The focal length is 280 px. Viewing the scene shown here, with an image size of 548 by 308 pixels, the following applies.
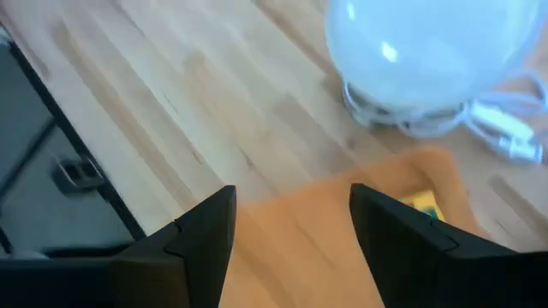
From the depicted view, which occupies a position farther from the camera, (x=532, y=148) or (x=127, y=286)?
(x=532, y=148)

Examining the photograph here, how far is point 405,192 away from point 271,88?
18.3 centimetres

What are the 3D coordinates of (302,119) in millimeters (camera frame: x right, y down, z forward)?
(34, -38, 316)

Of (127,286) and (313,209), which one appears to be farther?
(313,209)

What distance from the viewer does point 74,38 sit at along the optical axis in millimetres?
432

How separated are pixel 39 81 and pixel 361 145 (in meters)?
0.516

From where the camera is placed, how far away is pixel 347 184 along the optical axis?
30.1cm

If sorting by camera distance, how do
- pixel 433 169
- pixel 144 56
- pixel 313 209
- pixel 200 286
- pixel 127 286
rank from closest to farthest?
pixel 127 286 → pixel 200 286 → pixel 433 169 → pixel 313 209 → pixel 144 56

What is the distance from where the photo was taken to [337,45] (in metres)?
0.144

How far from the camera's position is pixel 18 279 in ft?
0.117

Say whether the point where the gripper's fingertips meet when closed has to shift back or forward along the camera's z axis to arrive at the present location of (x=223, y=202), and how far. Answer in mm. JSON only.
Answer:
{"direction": "back", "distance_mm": 21}

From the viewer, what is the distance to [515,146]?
22.9 centimetres

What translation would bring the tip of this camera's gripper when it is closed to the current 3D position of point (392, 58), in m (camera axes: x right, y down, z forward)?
(0.046, -0.063, 0.022)

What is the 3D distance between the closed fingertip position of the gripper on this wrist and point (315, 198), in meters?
0.208

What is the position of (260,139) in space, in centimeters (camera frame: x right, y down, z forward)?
(-1.4, -1.6, 33.3)

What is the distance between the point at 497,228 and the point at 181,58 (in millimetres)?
399

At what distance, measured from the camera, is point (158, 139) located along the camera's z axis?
38.1 centimetres

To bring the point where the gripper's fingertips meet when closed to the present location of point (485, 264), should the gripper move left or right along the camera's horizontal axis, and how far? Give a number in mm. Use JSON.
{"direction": "right", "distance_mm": 27}

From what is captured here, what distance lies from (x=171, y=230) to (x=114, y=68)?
1.374ft

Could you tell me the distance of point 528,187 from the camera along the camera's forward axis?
249 millimetres

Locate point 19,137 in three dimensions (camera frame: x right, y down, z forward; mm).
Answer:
(-443, -28, 485)

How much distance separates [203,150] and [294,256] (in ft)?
0.561

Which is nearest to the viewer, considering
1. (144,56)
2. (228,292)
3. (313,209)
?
(313,209)

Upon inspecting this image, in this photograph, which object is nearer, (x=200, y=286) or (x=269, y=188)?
(x=200, y=286)

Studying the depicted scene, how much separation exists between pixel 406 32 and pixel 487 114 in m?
0.155

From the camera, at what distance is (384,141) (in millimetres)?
288

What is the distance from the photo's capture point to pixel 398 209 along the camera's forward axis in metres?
0.082
